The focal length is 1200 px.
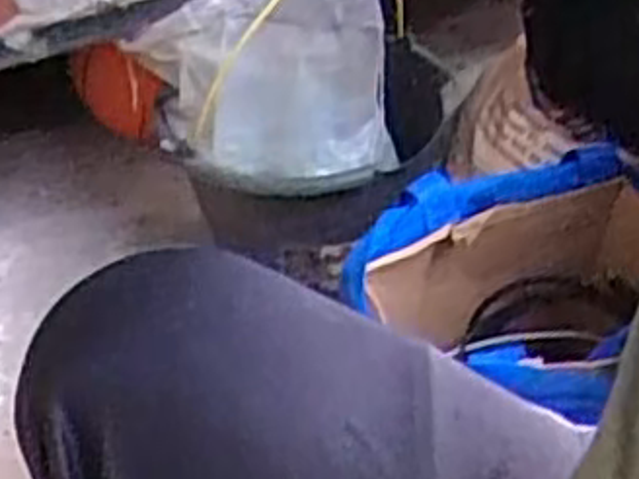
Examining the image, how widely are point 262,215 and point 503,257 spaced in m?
0.21

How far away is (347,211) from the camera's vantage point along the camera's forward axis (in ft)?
3.40

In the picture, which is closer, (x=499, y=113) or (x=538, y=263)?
(x=538, y=263)

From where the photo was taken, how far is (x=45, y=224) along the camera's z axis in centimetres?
125.7

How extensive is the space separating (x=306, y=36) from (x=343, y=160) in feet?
0.36

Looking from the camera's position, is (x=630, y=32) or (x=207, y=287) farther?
(x=630, y=32)

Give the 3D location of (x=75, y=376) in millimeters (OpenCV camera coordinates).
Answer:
(-98, 55, 475)

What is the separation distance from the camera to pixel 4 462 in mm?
1016

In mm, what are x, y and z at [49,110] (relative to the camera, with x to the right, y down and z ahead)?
(-297, -143, 1307)

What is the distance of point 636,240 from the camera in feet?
3.15

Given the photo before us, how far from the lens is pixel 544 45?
1.04 metres

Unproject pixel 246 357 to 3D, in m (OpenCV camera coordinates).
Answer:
(-0.029, 0.047, 0.474)

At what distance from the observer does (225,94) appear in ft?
3.30

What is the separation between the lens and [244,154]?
101.1 cm

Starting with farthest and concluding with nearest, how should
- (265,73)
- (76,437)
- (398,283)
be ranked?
(265,73) > (398,283) > (76,437)

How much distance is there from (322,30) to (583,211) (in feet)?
0.80

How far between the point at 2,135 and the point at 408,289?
1.922 ft

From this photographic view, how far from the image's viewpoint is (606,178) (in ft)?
2.97

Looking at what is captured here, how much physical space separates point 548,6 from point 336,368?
0.64 m

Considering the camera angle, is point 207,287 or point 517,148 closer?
point 207,287

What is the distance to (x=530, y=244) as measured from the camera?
919 mm

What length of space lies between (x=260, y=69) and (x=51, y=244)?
1.216ft

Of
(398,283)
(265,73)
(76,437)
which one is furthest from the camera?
(265,73)
